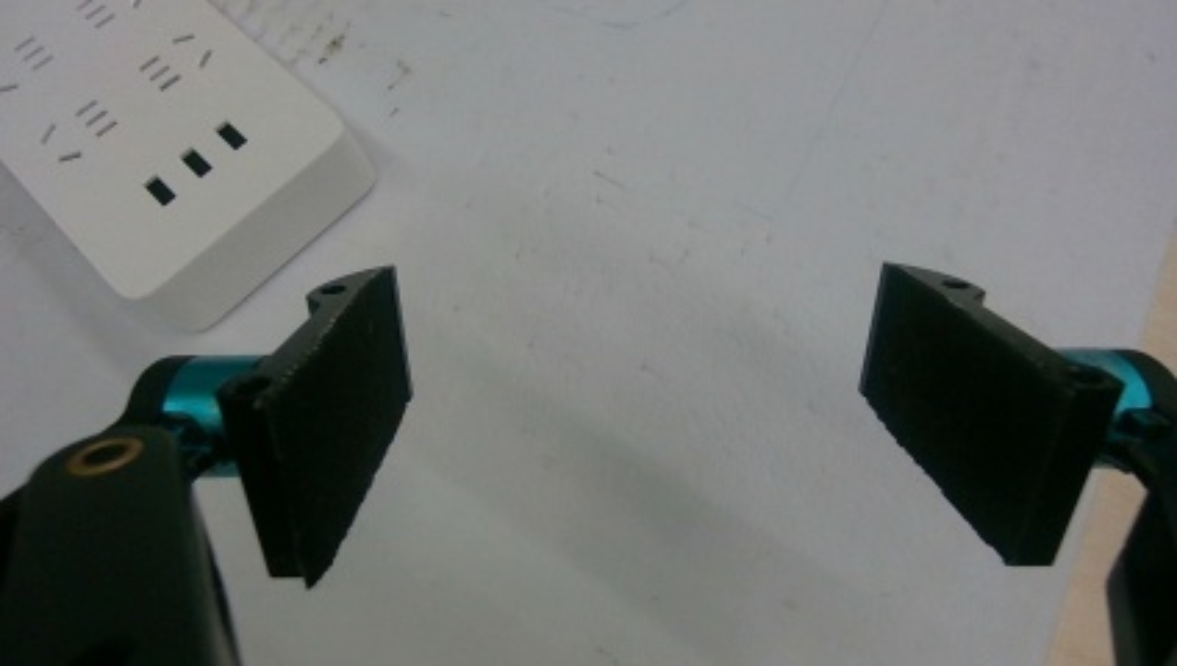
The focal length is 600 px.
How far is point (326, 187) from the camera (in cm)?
19.9
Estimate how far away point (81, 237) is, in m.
0.183
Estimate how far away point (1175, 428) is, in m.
0.073
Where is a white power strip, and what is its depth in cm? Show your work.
Position in the image: (170, 154)
Opposite edges: (47, 218), (249, 39)
Size in the image = √((249 - 47)² + (218 - 39)²) = 270 px
Physical size ≈ 8.5 cm
Distance from the camera = focal length · physical size / size in the image = 600 · 8.5 / 270 = 18.9 cm
